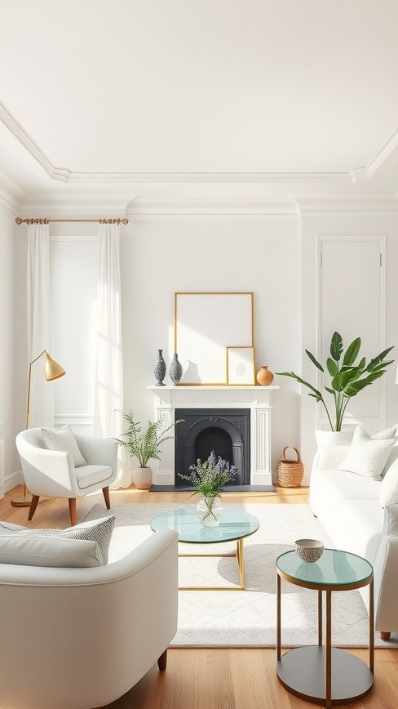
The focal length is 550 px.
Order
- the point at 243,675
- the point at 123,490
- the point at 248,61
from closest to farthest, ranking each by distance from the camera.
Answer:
the point at 243,675 < the point at 248,61 < the point at 123,490

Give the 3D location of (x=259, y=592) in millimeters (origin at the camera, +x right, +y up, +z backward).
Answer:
(362, -1416, -3265)

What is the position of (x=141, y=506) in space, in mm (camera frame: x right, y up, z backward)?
(-543, -1431, -5208)

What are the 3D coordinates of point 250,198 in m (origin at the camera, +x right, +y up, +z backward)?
(0.56, 1.68, -6.00)

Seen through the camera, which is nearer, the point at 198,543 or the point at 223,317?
the point at 198,543

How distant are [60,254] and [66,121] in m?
1.96

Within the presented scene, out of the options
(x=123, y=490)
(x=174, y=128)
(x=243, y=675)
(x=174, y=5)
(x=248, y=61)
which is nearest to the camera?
(x=243, y=675)

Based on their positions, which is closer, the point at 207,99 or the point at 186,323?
the point at 207,99

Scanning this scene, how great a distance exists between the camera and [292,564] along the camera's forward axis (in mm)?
2375

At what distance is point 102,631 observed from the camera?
1.88 meters

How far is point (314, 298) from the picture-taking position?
596 cm

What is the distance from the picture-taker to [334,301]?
5.97 metres

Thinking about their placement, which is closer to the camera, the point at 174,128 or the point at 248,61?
the point at 248,61

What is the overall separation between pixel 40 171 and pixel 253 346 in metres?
2.78

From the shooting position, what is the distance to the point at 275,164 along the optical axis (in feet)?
17.2

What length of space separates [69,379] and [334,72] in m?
3.98

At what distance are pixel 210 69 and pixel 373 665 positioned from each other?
3.45 metres

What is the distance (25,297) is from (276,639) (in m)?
4.60

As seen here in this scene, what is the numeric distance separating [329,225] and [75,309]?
2.91 metres

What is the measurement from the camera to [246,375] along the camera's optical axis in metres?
6.03

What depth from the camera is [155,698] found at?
225 cm

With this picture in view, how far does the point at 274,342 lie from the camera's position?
242 inches

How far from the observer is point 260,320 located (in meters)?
6.15
